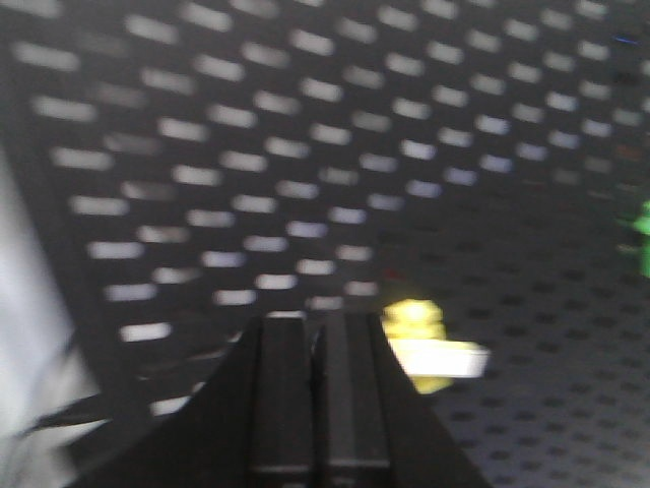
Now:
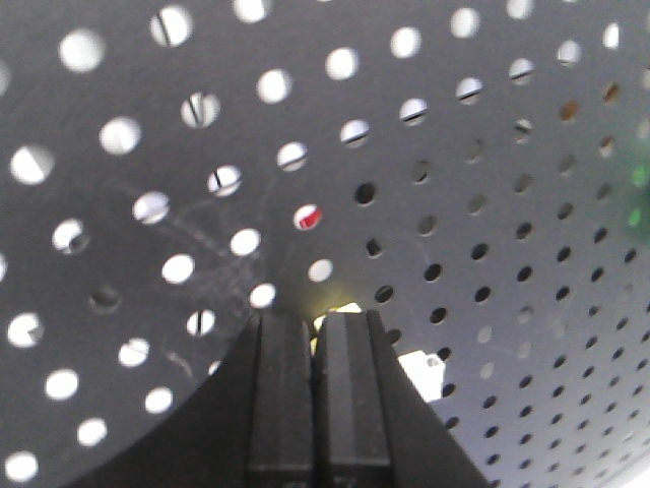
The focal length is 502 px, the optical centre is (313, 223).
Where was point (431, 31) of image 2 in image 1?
[459, 133]
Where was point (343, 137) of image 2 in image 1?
[407, 195]
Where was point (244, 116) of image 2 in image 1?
[349, 183]
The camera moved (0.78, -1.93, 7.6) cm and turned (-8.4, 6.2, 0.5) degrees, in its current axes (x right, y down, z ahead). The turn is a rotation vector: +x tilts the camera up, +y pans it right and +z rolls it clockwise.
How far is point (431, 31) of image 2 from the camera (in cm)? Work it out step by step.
Match in image 1: (459, 133)
Lens distortion: small
Corrected for the turn = (459, 133) rotated by (8.4, -6.2, -0.5) degrees = (405, 57)
Shift in x = 405 - 431 = -26 px
Pixels from centre = 405 - 313 = 92 px
Depth = (focal length * move right - pixels from centre * move ahead) / shift = (502 * 0.78 - 92 * 7.6) / (-26) = (391.56 - 699.2) / (-26) = -307.64 / (-26) = 11.8 cm
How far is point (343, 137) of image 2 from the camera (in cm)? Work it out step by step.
Match in image 1: (407, 195)
Lens distortion: small
Corrected for the turn = (407, 195) rotated by (8.4, -6.2, -0.5) degrees = (352, 120)
Shift in y = 120 - 137 = -17 px
Pixels from centre = 120 - 223 = -103 px
Depth = (focal length * move down - pixels from centre * move ahead) / shift = (502 * (-1.93) - (-103) * 7.6) / (-17) = (-968.86 - (-782.8)) / (-17) = -186.06 / (-17) = 10.9 cm
